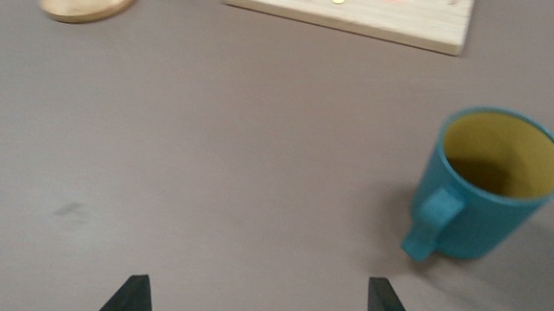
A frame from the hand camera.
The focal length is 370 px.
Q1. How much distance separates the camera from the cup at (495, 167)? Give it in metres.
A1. 0.301 metres

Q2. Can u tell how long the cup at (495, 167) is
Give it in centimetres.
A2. 11.8 centimetres

